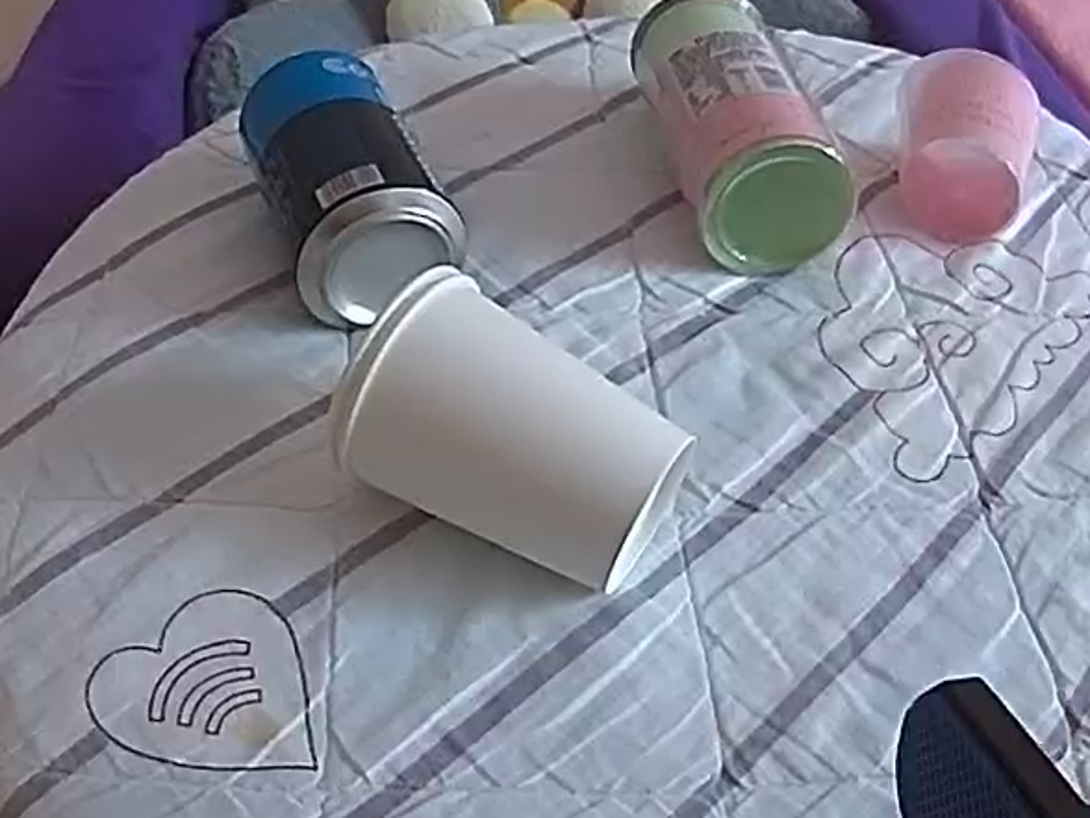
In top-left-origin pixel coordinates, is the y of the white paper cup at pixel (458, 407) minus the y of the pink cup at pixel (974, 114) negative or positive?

positive

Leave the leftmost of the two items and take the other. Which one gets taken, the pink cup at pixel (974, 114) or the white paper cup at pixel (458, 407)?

the pink cup

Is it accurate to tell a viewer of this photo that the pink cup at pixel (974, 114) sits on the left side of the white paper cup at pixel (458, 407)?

no

